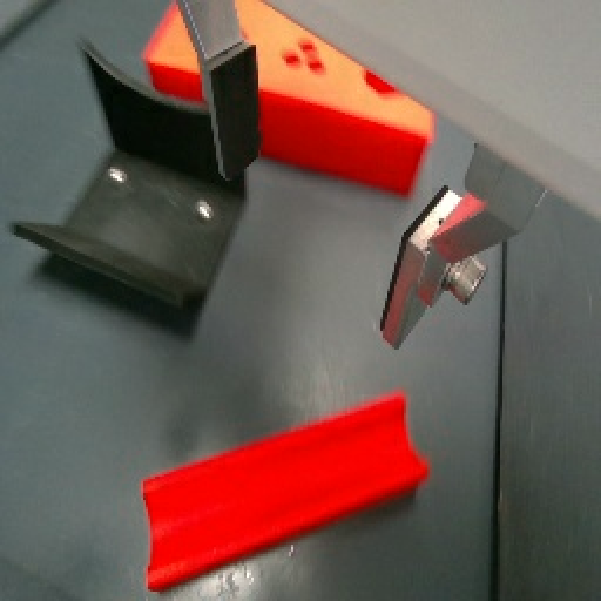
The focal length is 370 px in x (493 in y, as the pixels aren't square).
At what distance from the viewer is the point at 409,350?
0.834ft

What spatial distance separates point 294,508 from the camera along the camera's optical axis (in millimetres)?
189

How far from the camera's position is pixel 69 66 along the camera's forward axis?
0.358m

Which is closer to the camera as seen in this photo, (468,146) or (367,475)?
(367,475)

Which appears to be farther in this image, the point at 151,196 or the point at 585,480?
the point at 151,196

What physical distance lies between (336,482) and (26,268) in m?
0.242

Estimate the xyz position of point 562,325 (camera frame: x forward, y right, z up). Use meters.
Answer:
(0.230, 0.171, -0.012)

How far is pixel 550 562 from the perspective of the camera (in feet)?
0.592

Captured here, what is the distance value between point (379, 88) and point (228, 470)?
0.885ft

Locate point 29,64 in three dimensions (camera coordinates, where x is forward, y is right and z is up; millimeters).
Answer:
(356, -259, 174)

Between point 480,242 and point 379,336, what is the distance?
0.160 meters

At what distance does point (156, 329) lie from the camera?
0.815 feet

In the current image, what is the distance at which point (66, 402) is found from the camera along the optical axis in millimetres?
224

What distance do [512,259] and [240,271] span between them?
20.9cm

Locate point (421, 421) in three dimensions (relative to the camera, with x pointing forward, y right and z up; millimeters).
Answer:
(234, 82, -58)

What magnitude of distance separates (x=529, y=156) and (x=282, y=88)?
25.2 centimetres

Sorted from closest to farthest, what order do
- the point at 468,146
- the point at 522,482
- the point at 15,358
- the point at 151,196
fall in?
the point at 522,482 < the point at 15,358 < the point at 151,196 < the point at 468,146

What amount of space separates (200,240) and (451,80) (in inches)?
9.05

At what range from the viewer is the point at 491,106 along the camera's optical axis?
62mm

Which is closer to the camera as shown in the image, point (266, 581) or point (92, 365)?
point (266, 581)

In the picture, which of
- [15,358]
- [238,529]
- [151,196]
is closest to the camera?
[238,529]

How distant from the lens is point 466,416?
0.778ft

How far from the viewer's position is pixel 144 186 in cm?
29.1
